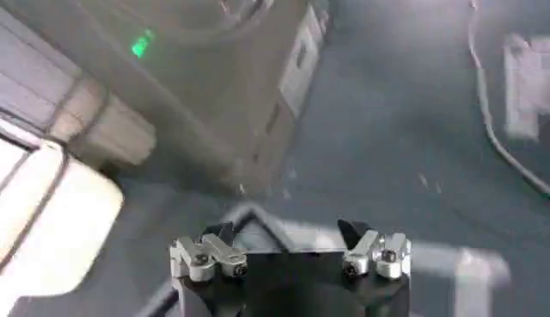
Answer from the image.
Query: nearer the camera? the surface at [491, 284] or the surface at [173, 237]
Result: The surface at [491, 284].
